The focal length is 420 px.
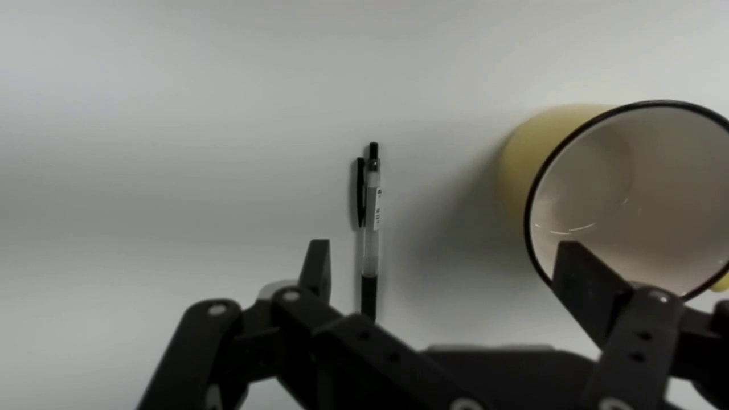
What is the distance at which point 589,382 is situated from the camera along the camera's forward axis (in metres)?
0.076

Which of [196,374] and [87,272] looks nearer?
[196,374]

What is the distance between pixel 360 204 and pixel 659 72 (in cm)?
19.0

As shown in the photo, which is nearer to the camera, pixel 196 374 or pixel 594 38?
pixel 196 374

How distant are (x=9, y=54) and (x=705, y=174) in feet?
1.289

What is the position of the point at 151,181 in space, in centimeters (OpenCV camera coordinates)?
(-14.4, -1.7, 28.0)

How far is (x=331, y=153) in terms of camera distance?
0.874ft

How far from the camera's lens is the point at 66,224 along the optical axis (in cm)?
29.3

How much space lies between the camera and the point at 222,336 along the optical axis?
0.098 meters

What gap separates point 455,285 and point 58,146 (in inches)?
11.08

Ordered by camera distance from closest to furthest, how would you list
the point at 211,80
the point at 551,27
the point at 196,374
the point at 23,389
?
the point at 196,374, the point at 551,27, the point at 211,80, the point at 23,389

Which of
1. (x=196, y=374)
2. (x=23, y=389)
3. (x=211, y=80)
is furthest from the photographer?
(x=23, y=389)

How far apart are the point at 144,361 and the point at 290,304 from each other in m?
0.279

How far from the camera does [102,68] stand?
259 mm

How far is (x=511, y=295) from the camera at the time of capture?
0.945 ft

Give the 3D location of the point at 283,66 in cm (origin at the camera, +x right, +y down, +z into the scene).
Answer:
(-5.0, -8.4, 25.2)

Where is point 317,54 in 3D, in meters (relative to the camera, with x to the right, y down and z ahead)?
(-0.029, -0.090, 0.248)

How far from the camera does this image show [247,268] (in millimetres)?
295

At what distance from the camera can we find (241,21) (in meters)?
0.245

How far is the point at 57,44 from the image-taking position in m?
0.256

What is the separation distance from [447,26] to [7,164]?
0.301 meters

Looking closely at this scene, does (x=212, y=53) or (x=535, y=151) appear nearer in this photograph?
(x=535, y=151)
